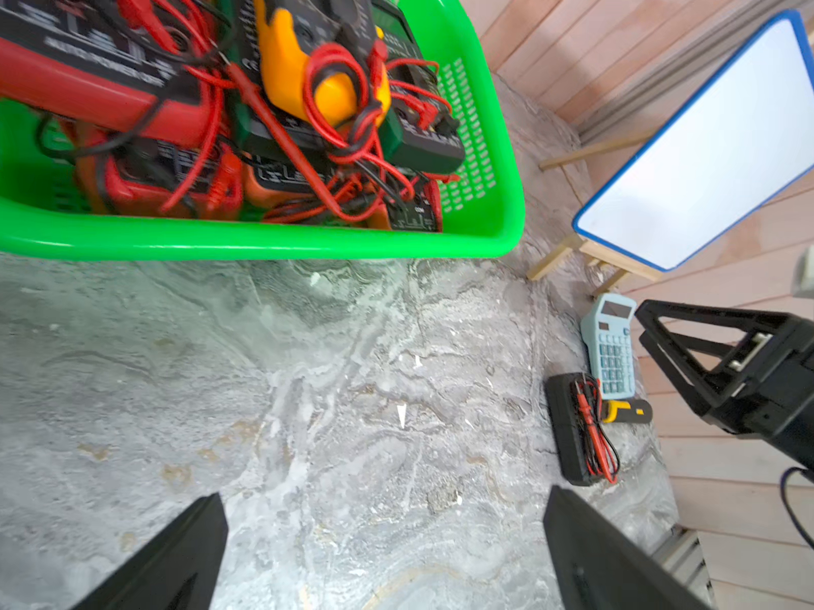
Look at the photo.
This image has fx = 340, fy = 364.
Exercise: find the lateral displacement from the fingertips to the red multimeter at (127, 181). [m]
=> 0.122 metres left, roughly.
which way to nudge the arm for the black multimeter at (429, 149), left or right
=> The black multimeter at (429, 149)? right.
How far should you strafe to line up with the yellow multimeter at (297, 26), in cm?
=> Maybe 4.1 centimetres left.
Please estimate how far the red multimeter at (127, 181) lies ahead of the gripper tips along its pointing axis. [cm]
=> Roughly 10.9 centimetres ahead of the tips.
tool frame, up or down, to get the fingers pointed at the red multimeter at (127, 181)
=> Go up.
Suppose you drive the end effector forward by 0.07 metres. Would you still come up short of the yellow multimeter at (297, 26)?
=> Yep
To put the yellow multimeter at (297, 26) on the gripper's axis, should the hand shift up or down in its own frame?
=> It's up.
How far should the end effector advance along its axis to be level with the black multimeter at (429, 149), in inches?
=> About 8.2 inches, forward only.
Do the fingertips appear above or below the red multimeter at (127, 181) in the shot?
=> In the shot, the fingertips are below the red multimeter at (127, 181).
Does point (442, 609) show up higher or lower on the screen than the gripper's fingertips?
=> Point (442, 609) is lower in the shot.
